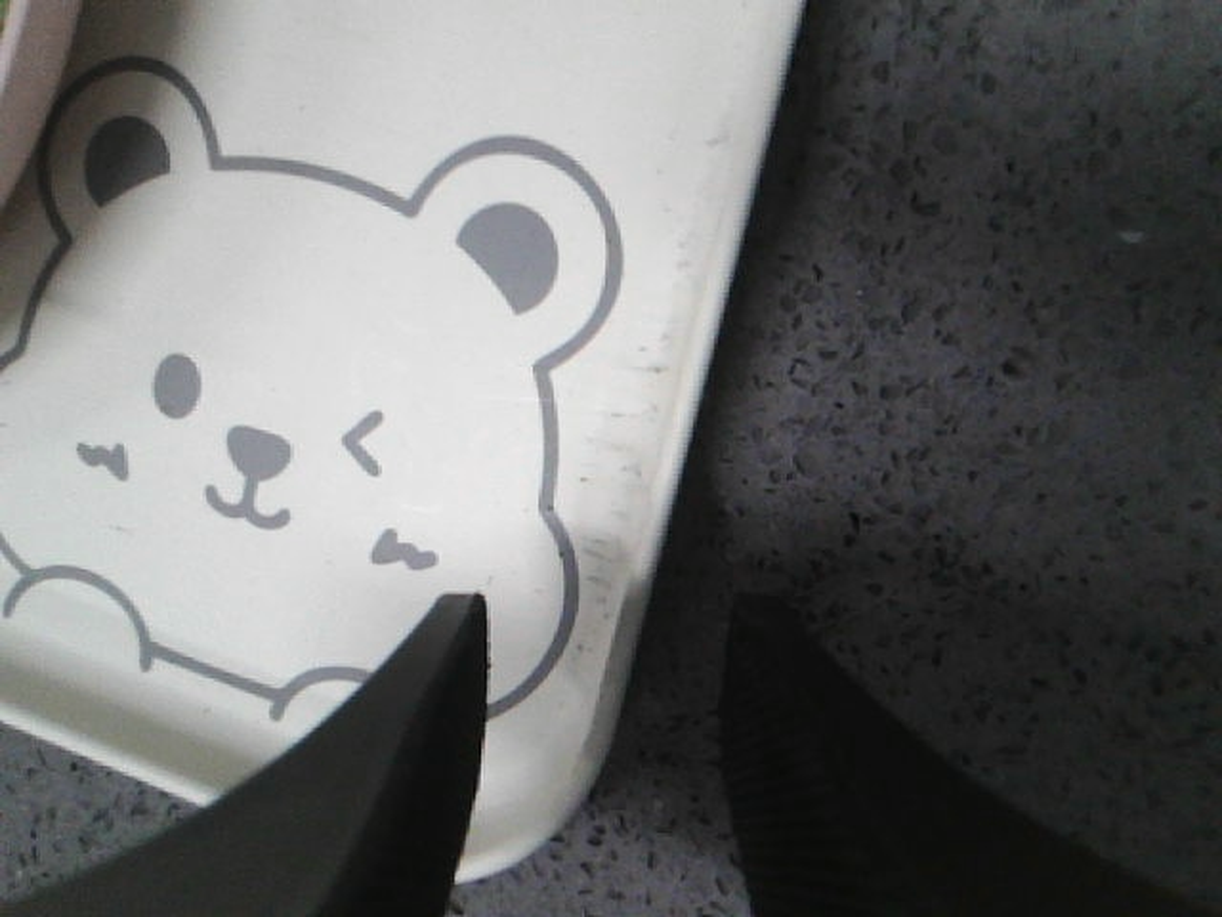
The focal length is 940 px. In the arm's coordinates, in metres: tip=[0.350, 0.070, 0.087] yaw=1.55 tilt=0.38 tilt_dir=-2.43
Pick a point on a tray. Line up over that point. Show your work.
Tray: pixel (363, 287)
Spot straight below the gripper: (635, 629)
Offset right in the picture ≈ -0.047 m
Offset up in the picture ≈ 0.048 m
Picture right, in the arm's axes = (cos(yaw), sin(yaw)) = (cos(1.55), sin(1.55)) = (0.021, 1.000)
Picture up, in the arm's axes = (-sin(yaw), cos(yaw)) = (-1.000, 0.021)
Move = offset right × picture right + offset up × picture up = -0.047 × (0.021, 1.000) + 0.048 × (-1.000, 0.021) = (-0.049, -0.046) m
Target = tip + move = (0.350, 0.070) + (-0.049, -0.046) = (0.301, 0.024) m
Distance to move = √((-0.049)² + (-0.046)²) = 0.067 m
Lined up before the move (within 0.02 m)? 0.067 ≥ 0.02, so no
